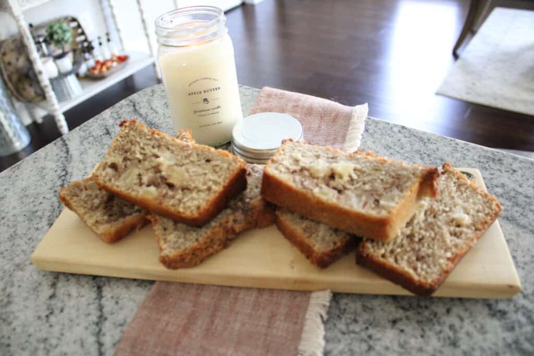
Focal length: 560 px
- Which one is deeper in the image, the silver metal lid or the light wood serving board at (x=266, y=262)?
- The silver metal lid
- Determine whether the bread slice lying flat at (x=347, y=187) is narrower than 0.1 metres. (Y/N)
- Y
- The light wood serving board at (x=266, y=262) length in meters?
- 0.351 metres
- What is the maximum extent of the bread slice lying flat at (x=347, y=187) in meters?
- 0.125 metres
